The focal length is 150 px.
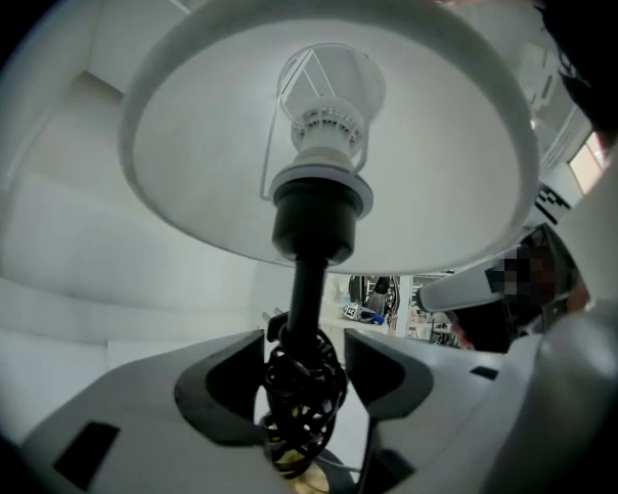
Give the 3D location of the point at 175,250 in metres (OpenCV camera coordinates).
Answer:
(-0.314, 0.005, 0.295)

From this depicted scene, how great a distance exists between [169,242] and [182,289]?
120 millimetres

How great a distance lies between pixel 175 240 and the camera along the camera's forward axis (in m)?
0.294

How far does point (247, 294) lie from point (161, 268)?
0.276 meters

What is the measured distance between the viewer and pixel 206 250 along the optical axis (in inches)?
14.40

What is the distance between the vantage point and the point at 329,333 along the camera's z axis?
3.286ft

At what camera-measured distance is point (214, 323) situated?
374mm

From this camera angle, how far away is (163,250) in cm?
26.8

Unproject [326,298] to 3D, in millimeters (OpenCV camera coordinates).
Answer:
(149, 422, 1228)

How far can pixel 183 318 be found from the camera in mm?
301

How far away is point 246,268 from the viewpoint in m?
0.482

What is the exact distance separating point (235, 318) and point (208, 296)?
0.126 m

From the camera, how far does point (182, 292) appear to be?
0.307 metres

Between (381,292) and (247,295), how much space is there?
1.045 m

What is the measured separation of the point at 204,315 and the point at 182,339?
85 mm

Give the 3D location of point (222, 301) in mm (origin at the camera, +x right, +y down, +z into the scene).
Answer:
(-256, 160, 405)

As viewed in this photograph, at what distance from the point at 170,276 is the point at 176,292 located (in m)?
0.041

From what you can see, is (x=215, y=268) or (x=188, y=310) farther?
(x=215, y=268)

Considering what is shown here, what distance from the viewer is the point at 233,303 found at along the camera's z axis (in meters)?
0.438
